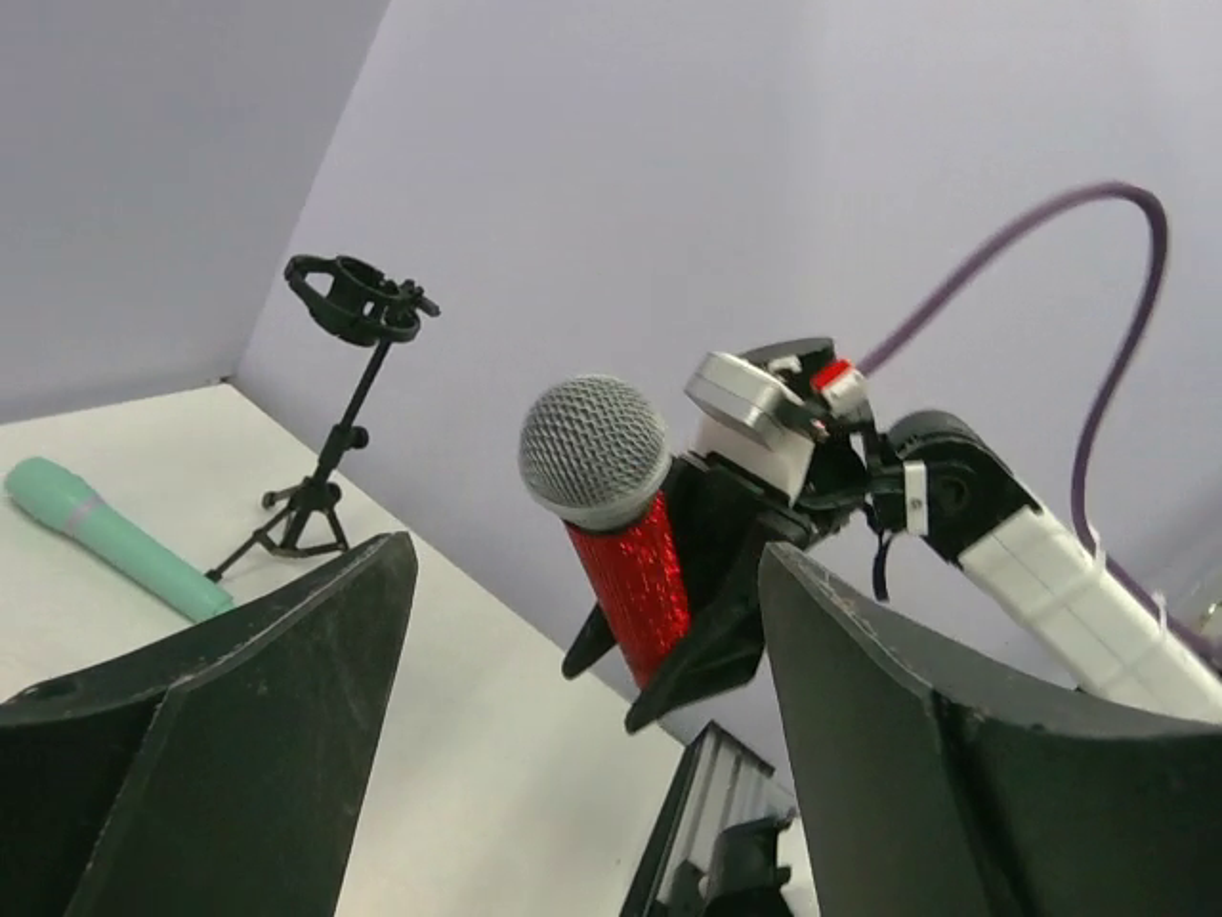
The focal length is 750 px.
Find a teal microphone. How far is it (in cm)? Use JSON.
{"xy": [41, 486], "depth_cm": 60.2}
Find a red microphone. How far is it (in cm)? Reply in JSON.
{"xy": [592, 447], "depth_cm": 25.6}
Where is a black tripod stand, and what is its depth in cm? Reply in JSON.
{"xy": [371, 310], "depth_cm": 51.8}
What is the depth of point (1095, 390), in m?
0.688
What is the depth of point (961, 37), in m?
0.645
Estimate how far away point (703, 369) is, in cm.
34.3
